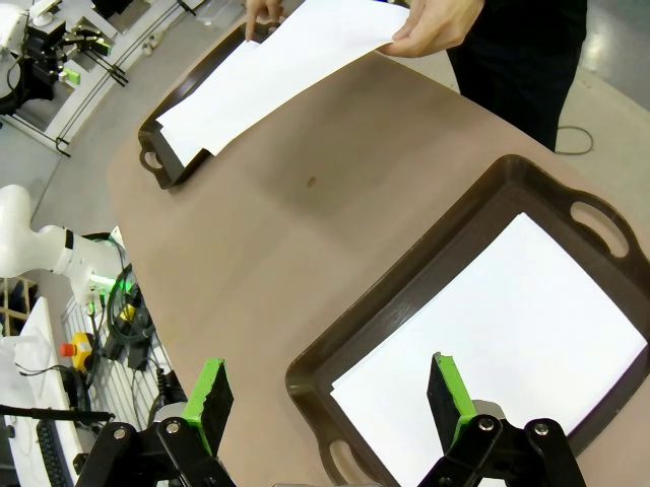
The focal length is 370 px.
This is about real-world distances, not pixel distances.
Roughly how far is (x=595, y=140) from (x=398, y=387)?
1412 mm

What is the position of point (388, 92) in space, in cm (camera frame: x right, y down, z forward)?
(9.4, -24.9, 51.9)

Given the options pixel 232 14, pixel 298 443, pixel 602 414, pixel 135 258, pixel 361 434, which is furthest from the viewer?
pixel 232 14

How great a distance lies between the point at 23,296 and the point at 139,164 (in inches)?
120.97

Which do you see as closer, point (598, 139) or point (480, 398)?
point (480, 398)

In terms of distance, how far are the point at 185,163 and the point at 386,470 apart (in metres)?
0.631

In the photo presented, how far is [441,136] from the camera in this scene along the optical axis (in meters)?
0.457

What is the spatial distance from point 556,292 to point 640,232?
0.125m

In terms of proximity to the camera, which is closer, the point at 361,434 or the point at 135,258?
the point at 361,434

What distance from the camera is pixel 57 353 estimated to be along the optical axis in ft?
3.071

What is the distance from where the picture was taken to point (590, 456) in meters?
0.259

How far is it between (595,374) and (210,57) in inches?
36.90

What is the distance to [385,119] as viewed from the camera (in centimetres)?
50.6

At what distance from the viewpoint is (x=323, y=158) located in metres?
0.530

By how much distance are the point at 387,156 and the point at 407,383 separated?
29.3 cm

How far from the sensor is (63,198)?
10.482 feet

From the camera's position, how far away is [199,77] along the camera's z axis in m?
0.765

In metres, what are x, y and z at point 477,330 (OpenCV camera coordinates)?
(0.159, 0.079, 0.358)

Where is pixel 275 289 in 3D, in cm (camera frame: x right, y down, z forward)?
(-6.9, 4.7, 49.3)

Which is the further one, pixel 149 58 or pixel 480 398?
pixel 149 58

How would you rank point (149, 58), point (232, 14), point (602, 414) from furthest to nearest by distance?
1. point (149, 58)
2. point (232, 14)
3. point (602, 414)

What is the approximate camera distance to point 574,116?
1.222m

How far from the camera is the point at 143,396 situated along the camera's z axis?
737mm
